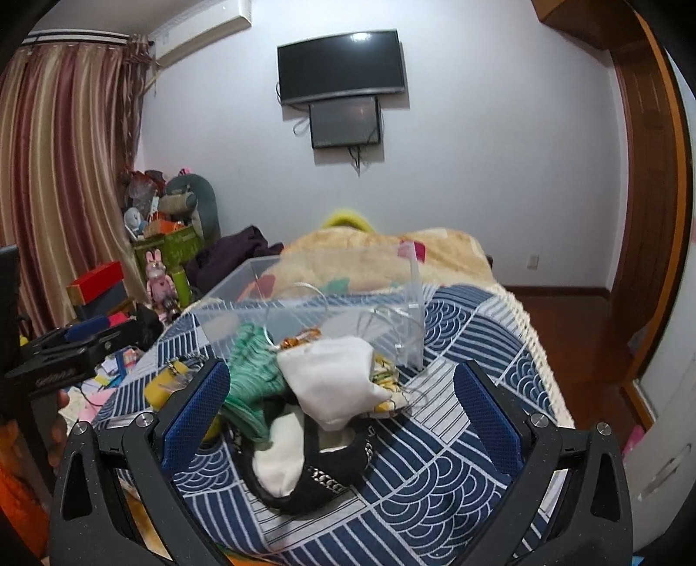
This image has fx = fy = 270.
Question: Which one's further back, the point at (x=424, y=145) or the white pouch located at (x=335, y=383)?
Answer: the point at (x=424, y=145)

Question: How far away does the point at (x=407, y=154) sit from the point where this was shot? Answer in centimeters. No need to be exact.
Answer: approximately 139 cm

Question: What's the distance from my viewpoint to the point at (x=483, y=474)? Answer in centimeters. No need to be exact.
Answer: approximately 14 cm

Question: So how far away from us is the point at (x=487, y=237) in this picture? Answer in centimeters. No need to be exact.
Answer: approximately 151 cm

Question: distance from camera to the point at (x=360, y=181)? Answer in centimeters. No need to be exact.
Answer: approximately 151 cm

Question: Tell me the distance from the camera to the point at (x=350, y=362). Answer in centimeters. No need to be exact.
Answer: approximately 18 cm

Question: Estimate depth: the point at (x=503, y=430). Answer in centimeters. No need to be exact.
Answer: approximately 7 cm

